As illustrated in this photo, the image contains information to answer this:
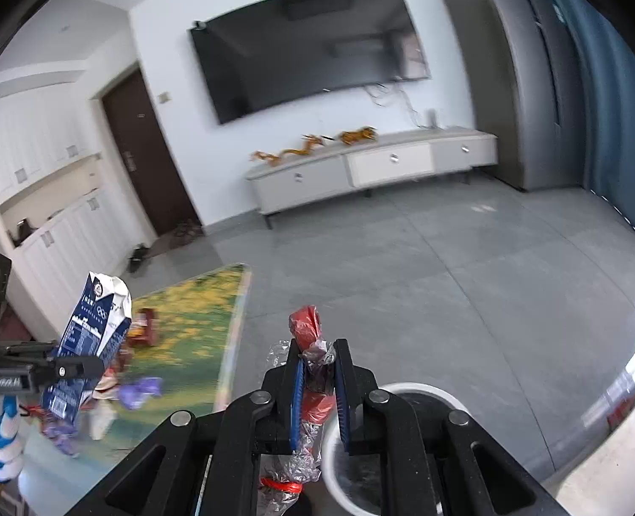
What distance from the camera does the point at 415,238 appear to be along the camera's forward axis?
1268 mm

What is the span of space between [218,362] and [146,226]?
118.97 inches

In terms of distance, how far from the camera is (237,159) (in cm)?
182.0

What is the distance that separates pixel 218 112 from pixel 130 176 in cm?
162.7

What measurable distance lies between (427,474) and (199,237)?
2.371m

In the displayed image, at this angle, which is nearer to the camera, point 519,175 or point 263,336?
point 263,336

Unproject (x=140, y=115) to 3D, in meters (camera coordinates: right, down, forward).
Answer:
(-1.868, -1.569, 1.992)

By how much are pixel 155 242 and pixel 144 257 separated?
382 mm

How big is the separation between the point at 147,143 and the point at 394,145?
2.444 m

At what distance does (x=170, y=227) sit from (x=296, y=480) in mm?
3150

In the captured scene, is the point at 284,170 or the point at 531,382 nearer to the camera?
the point at 531,382

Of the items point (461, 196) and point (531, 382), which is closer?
point (531, 382)

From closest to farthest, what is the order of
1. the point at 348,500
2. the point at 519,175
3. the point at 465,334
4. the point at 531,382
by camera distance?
1. the point at 348,500
2. the point at 531,382
3. the point at 465,334
4. the point at 519,175

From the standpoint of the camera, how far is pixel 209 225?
211.1 cm

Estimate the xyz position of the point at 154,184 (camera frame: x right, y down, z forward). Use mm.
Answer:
(-1795, -850, 2408)

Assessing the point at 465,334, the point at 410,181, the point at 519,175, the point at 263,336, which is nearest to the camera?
the point at 465,334

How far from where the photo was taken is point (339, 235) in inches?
58.64

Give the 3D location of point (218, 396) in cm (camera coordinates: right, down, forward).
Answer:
(-11.7, 15.9, 25.7)

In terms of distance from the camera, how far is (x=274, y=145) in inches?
70.09

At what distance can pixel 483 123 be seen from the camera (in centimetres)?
157.8

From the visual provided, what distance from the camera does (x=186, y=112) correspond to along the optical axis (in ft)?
5.178

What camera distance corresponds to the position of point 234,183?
192.5 centimetres

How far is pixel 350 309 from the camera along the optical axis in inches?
38.56
